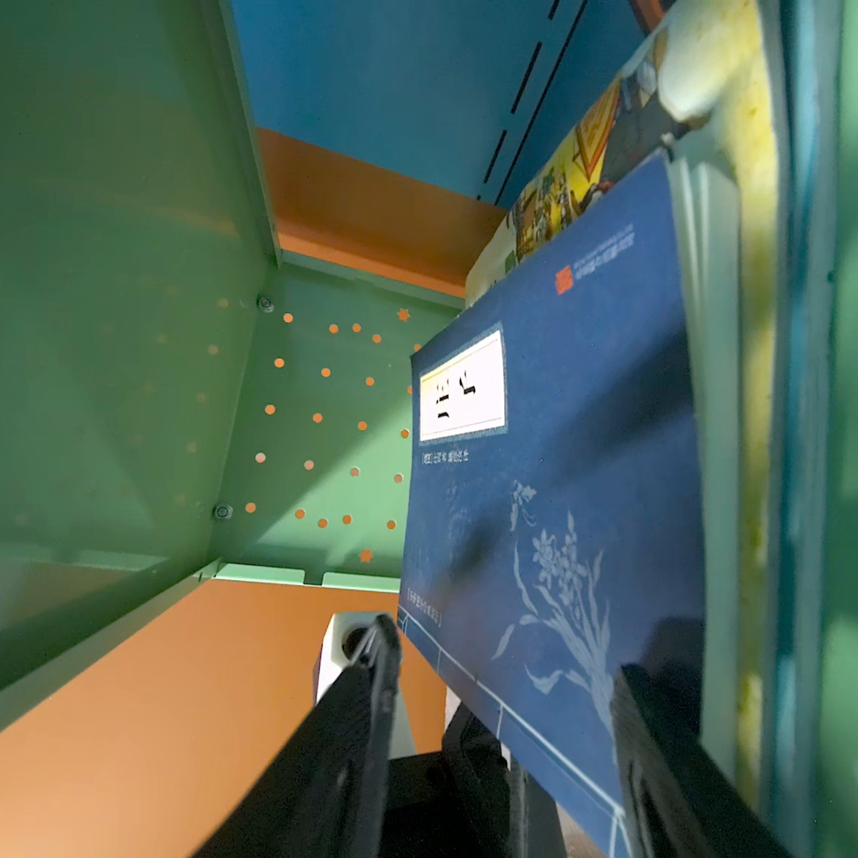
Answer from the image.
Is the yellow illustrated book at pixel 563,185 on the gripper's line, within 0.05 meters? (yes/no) No
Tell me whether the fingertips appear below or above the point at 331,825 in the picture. Above
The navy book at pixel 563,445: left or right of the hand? Right
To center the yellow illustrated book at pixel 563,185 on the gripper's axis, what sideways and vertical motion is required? Right 0.029 meters / up 0.079 meters
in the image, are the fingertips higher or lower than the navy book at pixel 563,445 Lower
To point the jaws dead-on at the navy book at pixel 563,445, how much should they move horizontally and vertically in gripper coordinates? Right 0.021 meters / up 0.023 meters
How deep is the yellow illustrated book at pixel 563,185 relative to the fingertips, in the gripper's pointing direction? Approx. 0.132 meters
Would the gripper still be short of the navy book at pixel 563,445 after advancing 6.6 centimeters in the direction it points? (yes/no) No
